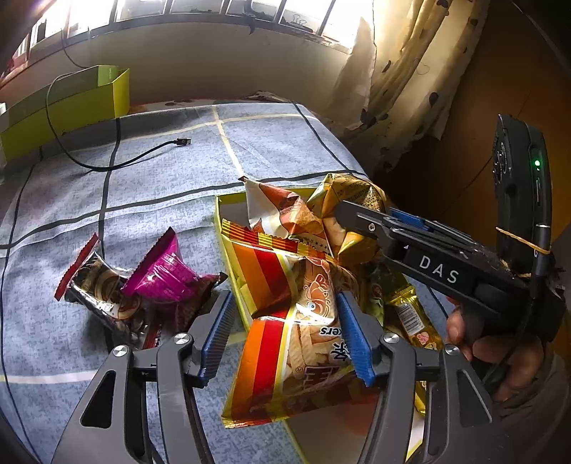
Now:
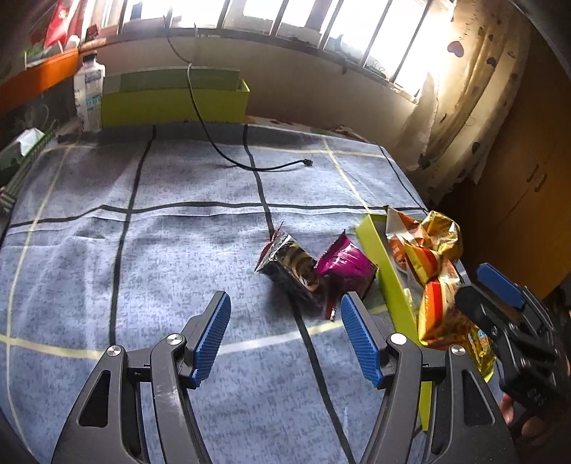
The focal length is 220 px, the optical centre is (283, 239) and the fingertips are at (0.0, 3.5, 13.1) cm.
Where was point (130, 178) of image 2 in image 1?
[11, 212]
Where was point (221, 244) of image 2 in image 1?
[59, 268]
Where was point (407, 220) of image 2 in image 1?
[277, 196]
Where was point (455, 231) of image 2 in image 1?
[377, 201]
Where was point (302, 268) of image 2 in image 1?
[109, 291]
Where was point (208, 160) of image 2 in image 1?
[68, 172]
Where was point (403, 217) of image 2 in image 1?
[271, 192]
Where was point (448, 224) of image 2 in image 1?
[361, 192]
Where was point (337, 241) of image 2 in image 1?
[154, 247]
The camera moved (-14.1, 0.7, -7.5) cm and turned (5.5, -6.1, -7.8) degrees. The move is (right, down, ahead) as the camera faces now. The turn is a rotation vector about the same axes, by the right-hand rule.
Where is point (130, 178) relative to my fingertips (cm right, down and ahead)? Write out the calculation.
In image 1: (11, 212)
Lens distortion: too large to triangulate
Depth ≈ 22.2 cm
Right of the camera ≈ -19.6 cm
Down from the camera ≈ -7.8 cm
Offset = (right, down, depth) - fingertips = (-19.6, -7.8, 22.2) - (0.0, 3.5, 13.1) = (-19.6, -11.3, 9.1) cm
Would the fingertips close on that exact spot? no
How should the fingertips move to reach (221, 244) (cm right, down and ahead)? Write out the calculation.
In image 1: (59, 268)
Lens distortion: too large to triangulate
Depth ≈ 21.5 cm
Right of the camera = (x - centre x) × depth / focal length = (221 - 283) × 21.5 / 220 = -6.1 cm
Down from the camera = (y - centre y) × depth / focal length = (244 - 239) × 21.5 / 220 = 0.5 cm
Offset = (right, down, depth) - fingertips = (-6.1, 0.5, 21.5) - (0.0, 3.5, 13.1) = (-6.1, -3.0, 8.4) cm
Would the fingertips close on that exact spot? no
